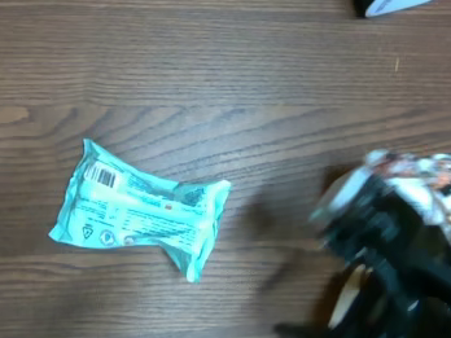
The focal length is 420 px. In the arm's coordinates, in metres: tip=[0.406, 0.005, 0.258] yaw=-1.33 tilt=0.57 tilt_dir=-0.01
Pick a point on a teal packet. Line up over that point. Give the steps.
Teal packet: pixel (128, 209)
Going straight down, the gripper lands at: (130, 244)
Error right in the image ≈ -0.003 m
Error up in the image ≈ 0.027 m
Image right, in the arm's axes = (cos(yaw), sin(yaw)) = (cos(-1.33), sin(-1.33)) = (0.238, -0.971)
Image up, in the arm's axes = (-sin(yaw), cos(yaw)) = (0.971, 0.238)
Move = error right · image right + error up · image up = -0.003 · (0.238, -0.971) + 0.027 · (0.971, 0.238) = (0.026, 0.009) m
Goal = tip + move = (0.406, 0.005) + (0.026, 0.009) = (0.432, 0.014) m
Distance to move = √(0.026² + 0.009²) = 0.028 m
Lined up before the move (within 0.02 m)? 0.028 ≥ 0.02, so no
